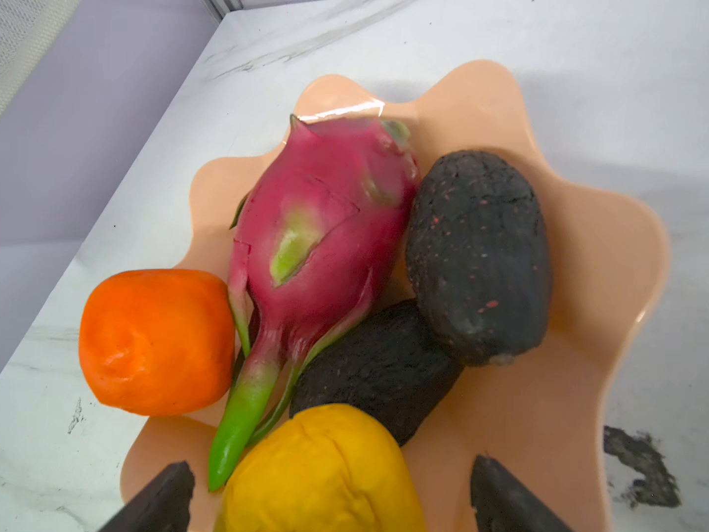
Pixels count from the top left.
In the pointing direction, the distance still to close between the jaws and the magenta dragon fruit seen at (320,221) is 76 mm.
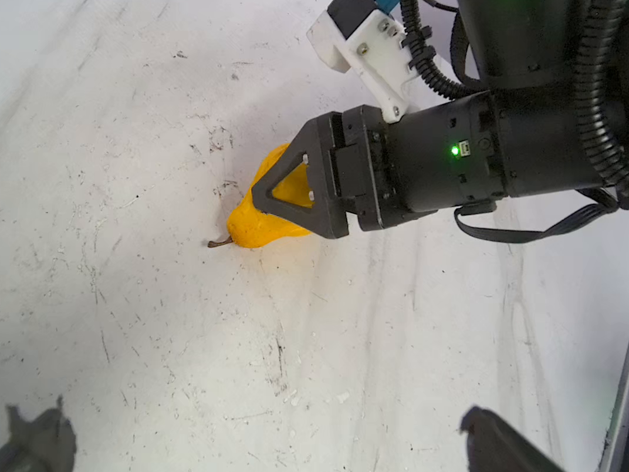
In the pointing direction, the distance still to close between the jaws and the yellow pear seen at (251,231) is 196 mm.
